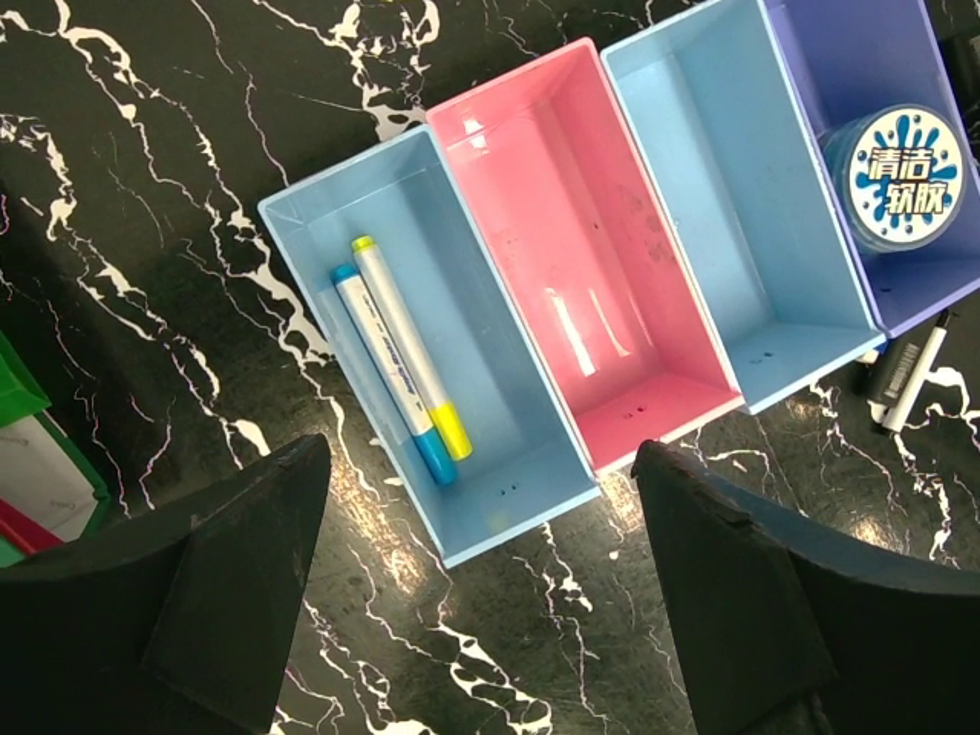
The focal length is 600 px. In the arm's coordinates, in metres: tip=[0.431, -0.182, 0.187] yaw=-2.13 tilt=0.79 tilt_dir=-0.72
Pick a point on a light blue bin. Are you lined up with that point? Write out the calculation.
Light blue bin: at (525, 475)
Spot straight below the gripper: (438, 384)
Gap right in the image ~ 0.043 m
Gap up in the image ~ -0.045 m
Image right, in the arm's axes = (cos(yaw), sin(yaw)) = (cos(-2.13), sin(-2.13)) = (-0.531, -0.848)
Image up, in the arm's axes = (-sin(yaw), cos(yaw)) = (0.848, -0.531)
Move = gap right * image right + gap up * image up = 0.043 * (-0.531, -0.848) + (-0.045) * (0.848, -0.531) = (-0.061, -0.013) m
Goal = tip + move = (0.431, -0.182) + (-0.061, -0.013) = (0.370, -0.195) m
Distance to move = sqrt((-0.061)**2 + (-0.013)**2) = 0.062 m
Lined up (within 0.02 m)? 0.062 >= 0.02, so no
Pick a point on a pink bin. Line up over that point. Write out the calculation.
Pink bin: at (542, 156)
Spot straight below the gripper: (438, 384)
Gap right in the image ~ 0.054 m
Gap up in the image ~ 0.117 m
Image right, in the arm's axes = (cos(yaw), sin(yaw)) = (cos(-2.13), sin(-2.13)) = (-0.531, -0.848)
Image up, in the arm's axes = (-sin(yaw), cos(yaw)) = (0.848, -0.531)
Move = gap right * image right + gap up * image up = 0.054 * (-0.531, -0.848) + 0.117 * (0.848, -0.531) = (0.071, -0.108) m
Goal = tip + move = (0.431, -0.182) + (0.071, -0.108) = (0.502, -0.290) m
Distance to move = sqrt(0.071**2 + (-0.108)**2) = 0.129 m
Lined up to begin with (within 0.02 m)? 0.129 >= 0.02, so no
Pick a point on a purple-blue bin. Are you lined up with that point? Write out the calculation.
Purple-blue bin: at (862, 57)
Spot straight below the gripper: (438, 384)
Gap right in the image ~ 0.208 m
Gap up in the image ~ 0.165 m
Image right, in the arm's axes = (cos(yaw), sin(yaw)) = (cos(-2.13), sin(-2.13)) = (-0.531, -0.848)
Image up, in the arm's axes = (-sin(yaw), cos(yaw)) = (0.848, -0.531)
Move = gap right * image right + gap up * image up = 0.208 * (-0.531, -0.848) + 0.165 * (0.848, -0.531) = (0.029, -0.264) m
Goal = tip + move = (0.431, -0.182) + (0.029, -0.264) = (0.460, -0.446) m
Distance to move = sqrt(0.029**2 + (-0.264)**2) = 0.266 m
Lined up (within 0.02 m)? 0.266 >= 0.02, so no
